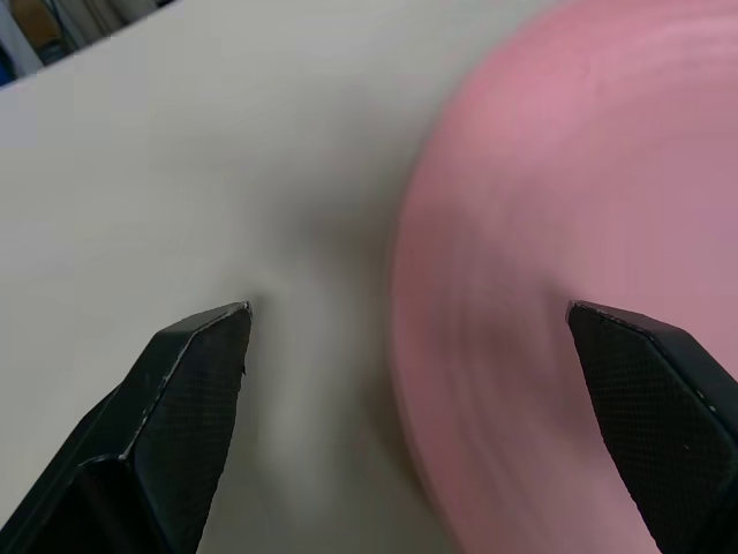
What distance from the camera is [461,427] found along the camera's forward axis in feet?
0.33

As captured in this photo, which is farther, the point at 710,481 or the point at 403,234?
the point at 403,234

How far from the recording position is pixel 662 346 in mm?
72

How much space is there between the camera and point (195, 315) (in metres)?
0.09

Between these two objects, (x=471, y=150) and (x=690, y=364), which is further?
(x=471, y=150)

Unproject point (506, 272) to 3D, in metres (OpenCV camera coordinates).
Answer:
(0.034, -0.001, 0.115)

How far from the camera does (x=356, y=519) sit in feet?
0.31

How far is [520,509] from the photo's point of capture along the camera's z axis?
0.308 feet

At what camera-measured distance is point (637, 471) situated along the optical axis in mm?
76

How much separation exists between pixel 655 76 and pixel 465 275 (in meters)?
0.09

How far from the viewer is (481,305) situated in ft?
0.37

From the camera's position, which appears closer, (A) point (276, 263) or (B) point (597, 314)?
(B) point (597, 314)

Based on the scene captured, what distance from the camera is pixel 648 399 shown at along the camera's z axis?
0.239 ft

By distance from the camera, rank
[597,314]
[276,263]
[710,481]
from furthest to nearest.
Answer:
[276,263], [597,314], [710,481]

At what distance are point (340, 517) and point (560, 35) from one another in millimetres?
145

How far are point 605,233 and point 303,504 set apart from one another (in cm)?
10.0

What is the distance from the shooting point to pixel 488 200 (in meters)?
0.12

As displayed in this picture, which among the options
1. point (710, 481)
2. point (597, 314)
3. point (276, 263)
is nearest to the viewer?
point (710, 481)

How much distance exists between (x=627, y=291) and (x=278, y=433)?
0.303 feet

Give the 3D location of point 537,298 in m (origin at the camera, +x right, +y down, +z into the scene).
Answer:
(0.042, 0.005, 0.113)

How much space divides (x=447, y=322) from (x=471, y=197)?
3.5 centimetres

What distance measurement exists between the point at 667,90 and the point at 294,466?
150 mm

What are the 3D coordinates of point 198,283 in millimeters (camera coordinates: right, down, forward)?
(-44, 1, 116)
